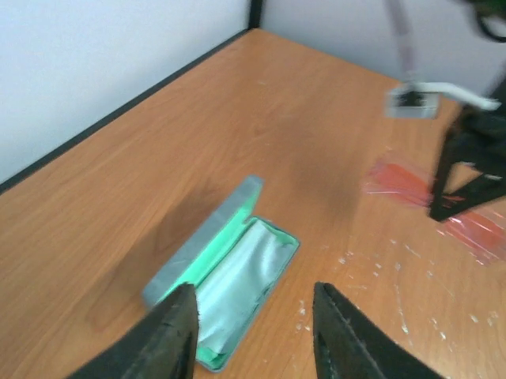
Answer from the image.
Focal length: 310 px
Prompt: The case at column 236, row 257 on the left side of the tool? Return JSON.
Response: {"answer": true}

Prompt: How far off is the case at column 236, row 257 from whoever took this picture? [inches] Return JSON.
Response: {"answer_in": 13}

